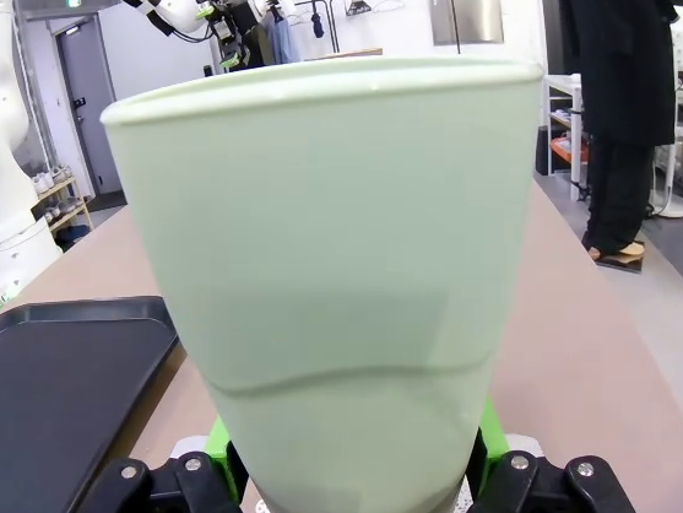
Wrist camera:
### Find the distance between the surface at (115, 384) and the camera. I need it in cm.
25 centimetres

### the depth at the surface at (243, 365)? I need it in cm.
7 centimetres

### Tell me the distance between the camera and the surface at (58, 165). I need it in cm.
310 centimetres

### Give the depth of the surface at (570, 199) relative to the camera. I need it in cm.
248 centimetres

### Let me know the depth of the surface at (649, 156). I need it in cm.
158 centimetres

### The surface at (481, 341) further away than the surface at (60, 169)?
nope

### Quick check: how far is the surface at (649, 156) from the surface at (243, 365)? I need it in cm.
208 centimetres

